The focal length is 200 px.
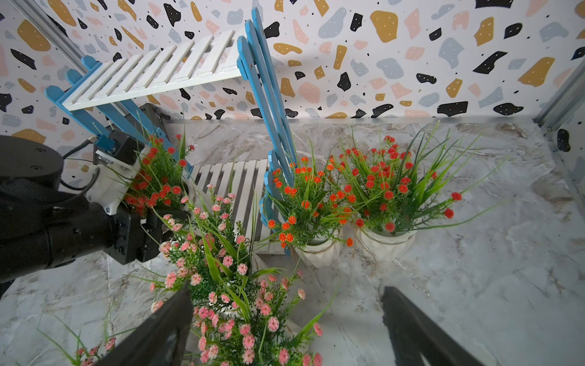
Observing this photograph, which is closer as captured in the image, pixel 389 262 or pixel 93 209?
pixel 93 209

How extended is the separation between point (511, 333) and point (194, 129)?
807 mm

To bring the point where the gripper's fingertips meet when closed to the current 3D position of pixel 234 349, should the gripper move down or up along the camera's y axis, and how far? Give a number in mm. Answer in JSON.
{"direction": "down", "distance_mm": 110}

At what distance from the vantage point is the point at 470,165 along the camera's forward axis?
15.52 inches

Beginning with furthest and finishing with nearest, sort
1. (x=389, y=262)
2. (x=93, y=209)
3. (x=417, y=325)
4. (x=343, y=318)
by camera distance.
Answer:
(x=389, y=262) → (x=343, y=318) → (x=93, y=209) → (x=417, y=325)

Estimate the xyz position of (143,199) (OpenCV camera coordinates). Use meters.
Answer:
(-0.181, 0.021, 0.256)

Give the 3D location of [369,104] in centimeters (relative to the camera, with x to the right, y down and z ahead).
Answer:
(20.7, -18.3, 52.4)

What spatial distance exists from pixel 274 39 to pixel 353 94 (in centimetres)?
22.4

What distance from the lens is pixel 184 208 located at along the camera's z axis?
0.958ft

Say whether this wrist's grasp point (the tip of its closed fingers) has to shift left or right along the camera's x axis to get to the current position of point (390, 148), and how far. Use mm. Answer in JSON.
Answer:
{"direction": "right", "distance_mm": 131}

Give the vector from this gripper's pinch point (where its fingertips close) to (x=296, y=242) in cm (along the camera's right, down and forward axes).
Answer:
(1.0, 2.5, 17.7)

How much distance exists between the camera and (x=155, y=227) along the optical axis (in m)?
0.264

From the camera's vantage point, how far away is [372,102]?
51.8 cm

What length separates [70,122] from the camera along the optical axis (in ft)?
2.055

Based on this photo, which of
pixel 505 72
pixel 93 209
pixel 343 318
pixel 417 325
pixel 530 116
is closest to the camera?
pixel 417 325

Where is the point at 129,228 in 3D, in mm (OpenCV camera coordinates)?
(-189, 52, 243)

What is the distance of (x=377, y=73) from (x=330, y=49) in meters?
0.118

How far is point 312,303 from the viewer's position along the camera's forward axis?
1.090ft

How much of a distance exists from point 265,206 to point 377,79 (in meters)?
0.400

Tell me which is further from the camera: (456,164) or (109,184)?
(456,164)

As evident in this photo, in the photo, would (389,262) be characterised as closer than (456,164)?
Yes

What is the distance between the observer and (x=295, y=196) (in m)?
0.265

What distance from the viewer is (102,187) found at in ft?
0.765

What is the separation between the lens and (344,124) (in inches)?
21.03

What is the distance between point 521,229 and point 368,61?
38.9 centimetres

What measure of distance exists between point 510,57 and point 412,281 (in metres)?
0.423

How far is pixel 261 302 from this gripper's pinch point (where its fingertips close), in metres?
0.140
